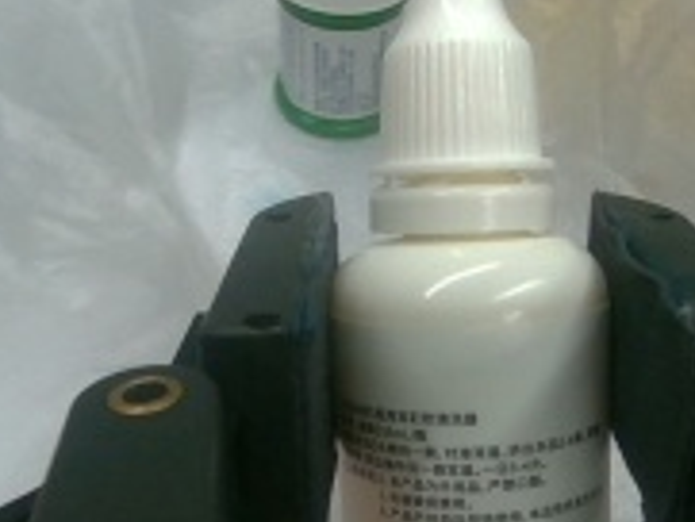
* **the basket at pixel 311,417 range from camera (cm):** Can't see any basket.
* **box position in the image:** Not visible.
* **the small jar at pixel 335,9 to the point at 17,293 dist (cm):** 10.4
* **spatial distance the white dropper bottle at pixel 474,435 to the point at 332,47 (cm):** 16.4
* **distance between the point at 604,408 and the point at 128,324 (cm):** 14.4
